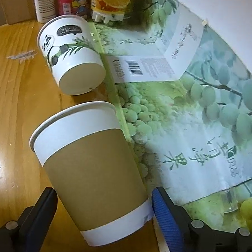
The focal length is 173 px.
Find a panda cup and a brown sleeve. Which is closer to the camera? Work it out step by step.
Panda cup: at (72, 56), depth ≈ 14.9 cm
Brown sleeve: at (91, 171), depth ≈ 9.4 cm
Depths: 9.4 < 14.9
Closer: brown sleeve
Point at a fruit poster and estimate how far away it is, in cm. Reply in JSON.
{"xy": [214, 104], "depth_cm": 16.0}
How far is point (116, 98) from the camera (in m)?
0.195
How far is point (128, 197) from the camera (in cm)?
9.5
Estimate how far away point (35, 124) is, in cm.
17.5
